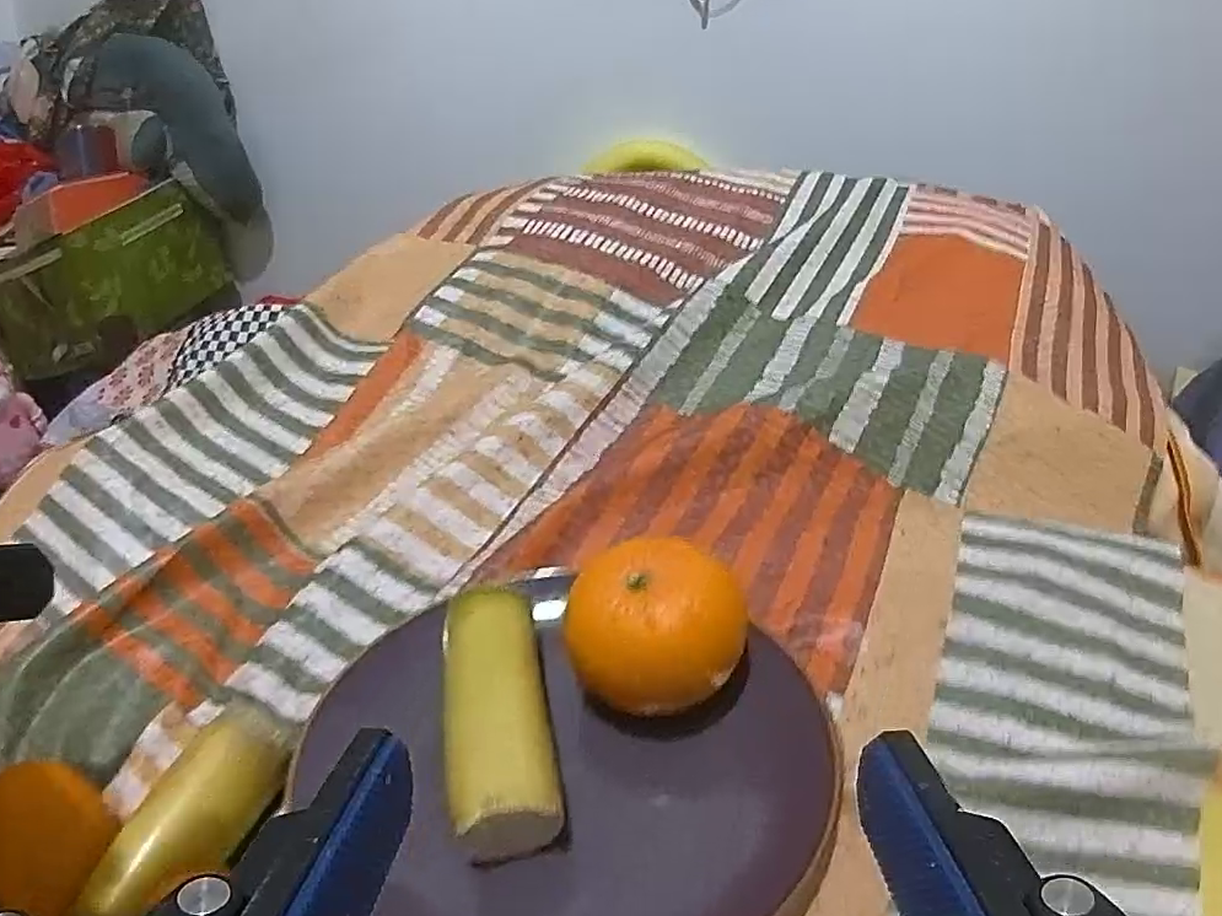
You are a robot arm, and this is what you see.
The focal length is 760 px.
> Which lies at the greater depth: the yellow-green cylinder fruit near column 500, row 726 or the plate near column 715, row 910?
the yellow-green cylinder fruit
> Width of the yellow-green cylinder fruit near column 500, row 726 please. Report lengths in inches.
about 1.4in
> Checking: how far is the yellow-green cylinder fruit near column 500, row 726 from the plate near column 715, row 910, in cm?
about 9.1cm
